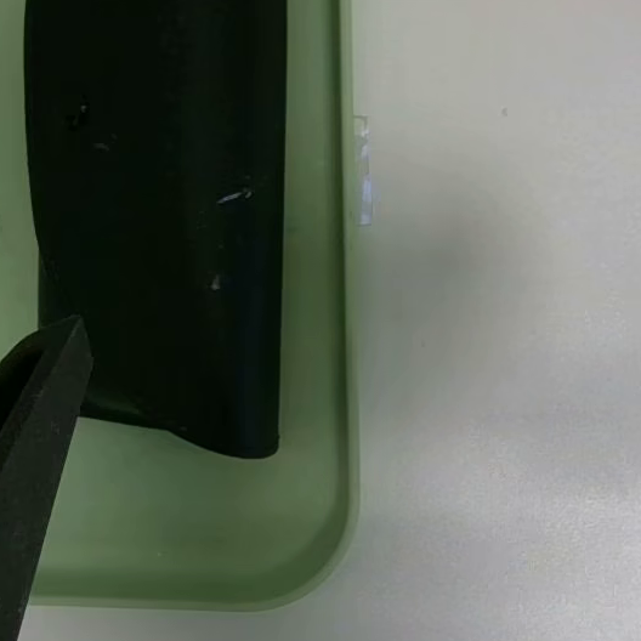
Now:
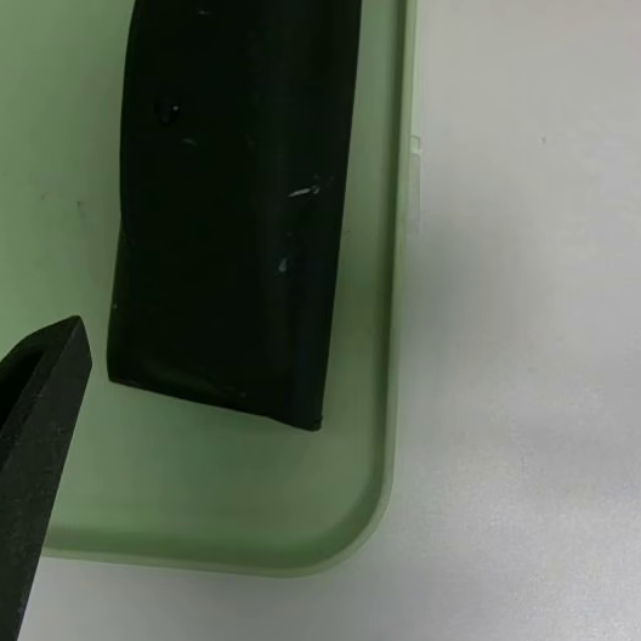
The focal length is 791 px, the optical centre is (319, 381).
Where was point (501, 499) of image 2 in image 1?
[480, 509]
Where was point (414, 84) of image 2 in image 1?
[355, 57]
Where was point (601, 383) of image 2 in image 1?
[580, 377]
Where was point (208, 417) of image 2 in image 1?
[157, 441]
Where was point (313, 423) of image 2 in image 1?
[266, 447]
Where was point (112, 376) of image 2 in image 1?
hidden
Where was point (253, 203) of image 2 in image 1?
[177, 213]
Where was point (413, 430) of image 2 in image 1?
[379, 441]
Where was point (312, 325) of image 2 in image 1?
[256, 344]
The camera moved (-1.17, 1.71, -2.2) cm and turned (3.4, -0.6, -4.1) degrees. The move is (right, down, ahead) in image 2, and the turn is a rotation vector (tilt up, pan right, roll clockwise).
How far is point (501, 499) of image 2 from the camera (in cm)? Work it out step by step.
In image 1: (480, 509)
Lens distortion: small
With the camera's turn undone = (480, 509) rotated by (-3.4, 0.6, 4.1) degrees = (479, 570)
Shift in y = 570 − 499 = 71 px
Pixels from centre = 570 − 381 = 189 px
Depth = (focal length × move down − pixels from centre × move ahead) ÷ shift = (791 × 1.71 − 189 × (-2.2)) ÷ 71 = (1352.61 − (-415.8)) ÷ 71 = 1768.41 ÷ 71 = 24.9 cm
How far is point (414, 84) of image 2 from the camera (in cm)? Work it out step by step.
In image 1: (355, 57)
Lens distortion: small
With the camera's turn undone = (355, 57) rotated by (-3.4, 0.6, 4.1) degrees = (383, 114)
Shift in x = 383 − 414 = -31 px
Pixels from centre = 383 − 319 = 64 px
Depth = (focal length × move right − pixels from centre × move ahead) ÷ shift = (791 × (-1.17) − 64 × (-2.2)) ÷ (-31) = (-925.47 − (-140.8)) ÷ (-31) = -784.67 ÷ (-31) = 25.3 cm
